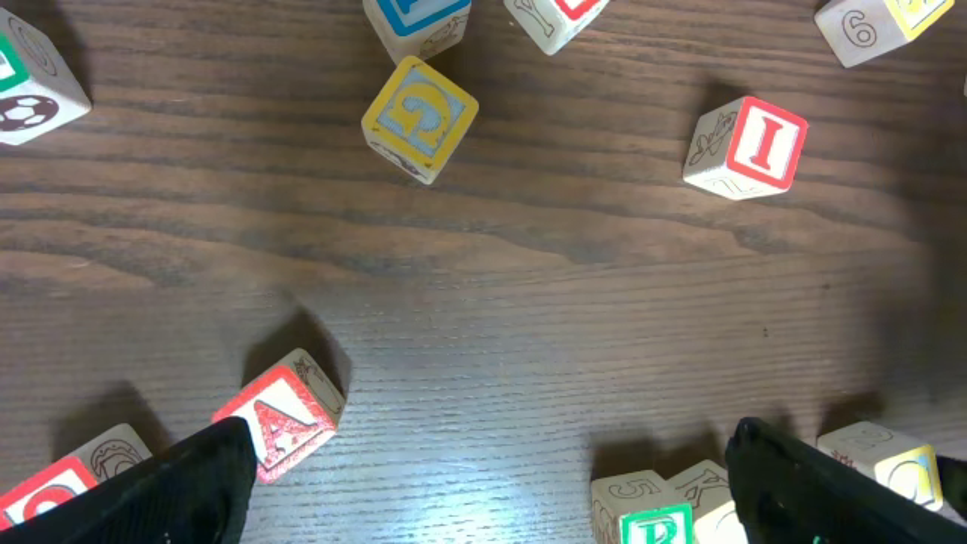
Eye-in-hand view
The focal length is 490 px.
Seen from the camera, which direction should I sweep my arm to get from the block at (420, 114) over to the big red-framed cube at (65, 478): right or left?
left
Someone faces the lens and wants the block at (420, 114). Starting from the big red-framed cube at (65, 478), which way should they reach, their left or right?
left
